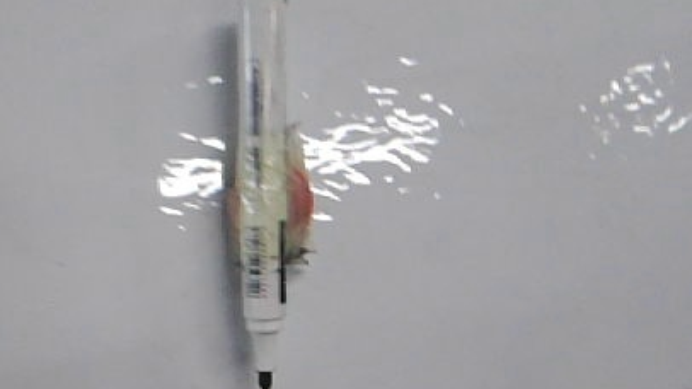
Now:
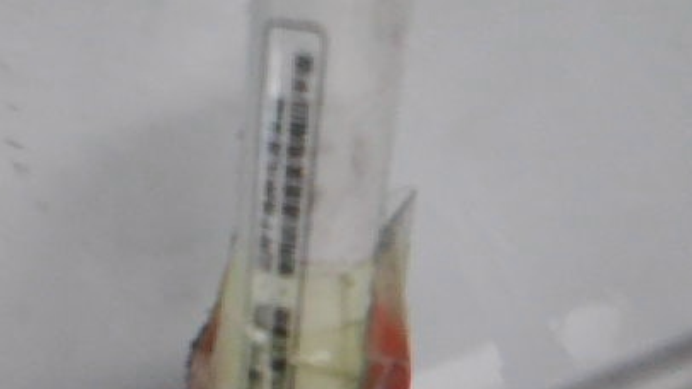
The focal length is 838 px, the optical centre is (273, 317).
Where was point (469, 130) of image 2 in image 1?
[454, 239]
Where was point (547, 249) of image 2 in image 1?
[493, 323]
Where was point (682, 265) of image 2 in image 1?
[574, 356]
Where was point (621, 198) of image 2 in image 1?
[537, 301]
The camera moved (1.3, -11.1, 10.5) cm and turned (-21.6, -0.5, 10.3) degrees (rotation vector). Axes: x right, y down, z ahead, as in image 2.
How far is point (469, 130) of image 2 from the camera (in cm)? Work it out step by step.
Same point in image 1: (454, 239)
Lens distortion: small
Corrected for the turn = (454, 239) rotated by (21.6, 0.5, -10.3) degrees = (435, -145)
Disparity in y = -145 - 130 = -275 px
Pixels from centre = -145 - 317 = -462 px
Depth = (focal length * move down - pixels from centre * move ahead) / disparity = (838 * (-11.1) - (-462) * 10.5) / (-275) = (-9301.8 - (-4851)) / (-275) = -4450.8 / (-275) = 16.2 cm
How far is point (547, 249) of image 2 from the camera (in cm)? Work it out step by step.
Same point in image 1: (493, 323)
Lens distortion: small
Corrected for the turn = (493, 323) rotated by (21.6, 0.5, -10.3) degrees = (486, -52)
Disparity in y = -52 - 249 = -301 px
Pixels from centre = -52 - 317 = -369 px
Depth = (focal length * move down - pixels from centre * move ahead) / disparity = (838 * (-11.1) - (-369) * 10.5) / (-301) = (-9301.8 - (-3874.5)) / (-301) = -5427.3 / (-301) = 18.0 cm
